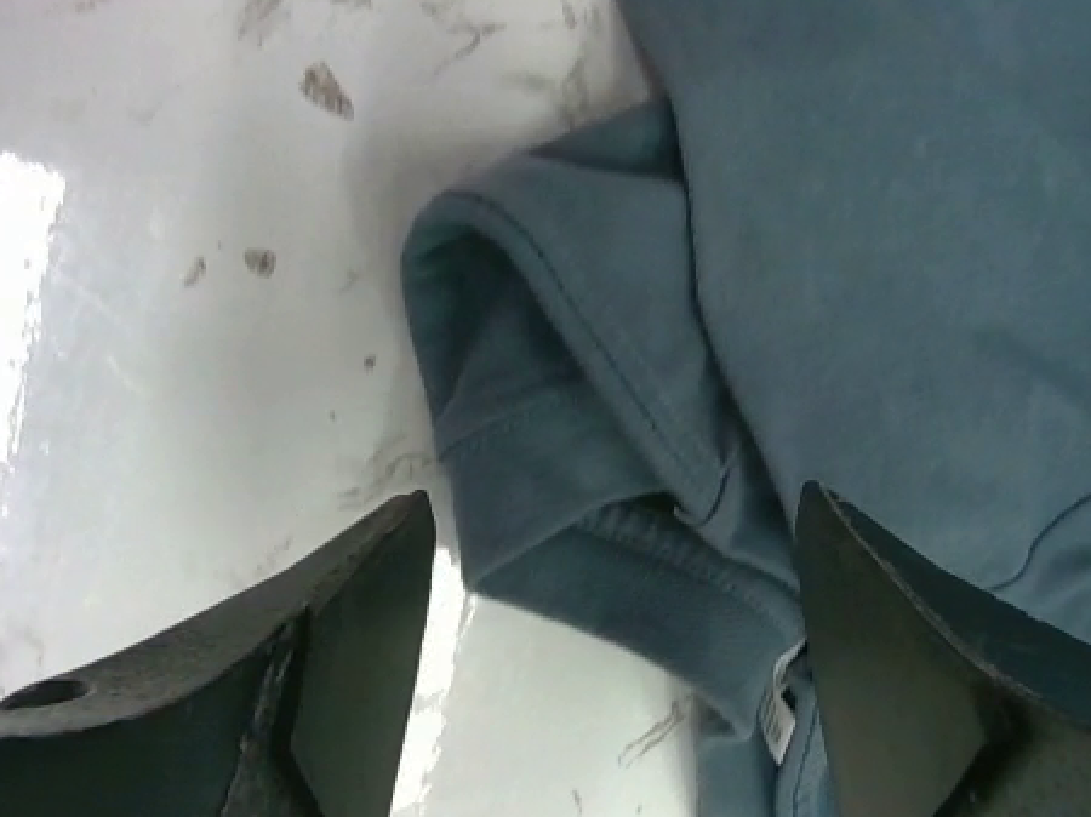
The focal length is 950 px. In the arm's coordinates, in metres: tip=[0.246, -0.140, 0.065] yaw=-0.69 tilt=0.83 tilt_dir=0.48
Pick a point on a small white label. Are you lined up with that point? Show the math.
Small white label: at (777, 721)
Spot straight below the gripper: (541, 476)
Gap right in the picture ≈ 0.055 m
Gap up in the picture ≈ -0.061 m
Picture right, in the arm's axes = (cos(yaw), sin(yaw)) = (cos(-0.69), sin(-0.69)) = (0.771, -0.637)
Picture up, in the arm's axes = (-sin(yaw), cos(yaw)) = (0.637, 0.771)
Move = gap right × picture right + gap up × picture up = 0.055 × (0.771, -0.637) + (-0.061) × (0.637, 0.771) = (0.004, -0.082) m
New position = tip + move = (0.246, -0.140) + (0.004, -0.082) = (0.250, -0.222) m
Length of the move = √(0.004² + (-0.082)²) = 0.082 m
Lined up (within 0.02 m)? 0.082 ≥ 0.02, so no
